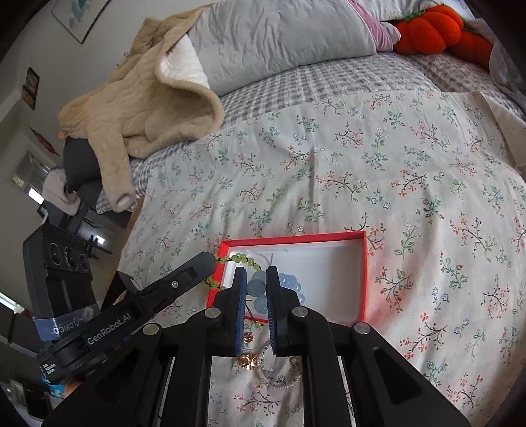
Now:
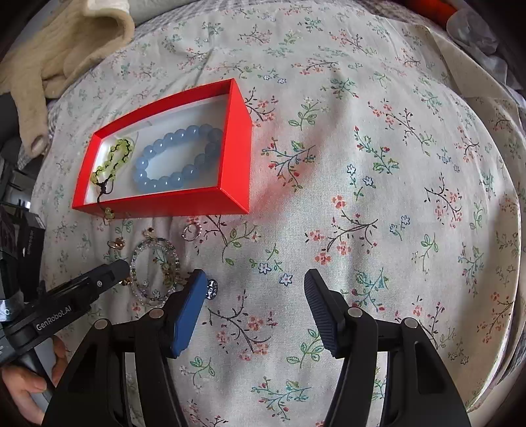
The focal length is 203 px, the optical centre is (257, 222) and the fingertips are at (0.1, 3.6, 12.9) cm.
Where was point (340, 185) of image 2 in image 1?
[427, 304]
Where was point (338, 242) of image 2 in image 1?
[419, 344]
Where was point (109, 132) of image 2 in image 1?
[239, 244]
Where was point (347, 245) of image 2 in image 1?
[425, 345]
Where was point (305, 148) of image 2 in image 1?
[405, 275]
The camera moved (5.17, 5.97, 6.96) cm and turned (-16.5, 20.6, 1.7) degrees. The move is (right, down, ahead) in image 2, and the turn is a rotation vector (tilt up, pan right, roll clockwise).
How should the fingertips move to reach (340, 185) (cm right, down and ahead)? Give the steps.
In image 1: (427, 304)
Lens distortion: too large to triangulate
Depth by eye ≈ 14.8 cm
Right of the camera ≈ 6.6 cm
Down from the camera ≈ -2.9 cm
From the fingertips = (right, down, depth) - fingertips = (6.6, -2.9, 14.8) - (0.1, 3.6, 12.9) = (6.5, -6.5, 1.9) cm
Between the fingers? no
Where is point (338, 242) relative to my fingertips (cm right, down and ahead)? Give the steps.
In image 1: (419, 344)
Lens distortion: too large to triangulate
Depth by eye ≈ 14.2 cm
Right of the camera ≈ 6.0 cm
Down from the camera ≈ 1.6 cm
From the fingertips = (right, down, depth) - fingertips = (6.0, 1.6, 14.2) - (0.1, 3.6, 12.9) = (5.9, -2.0, 1.3) cm
Between the fingers? no
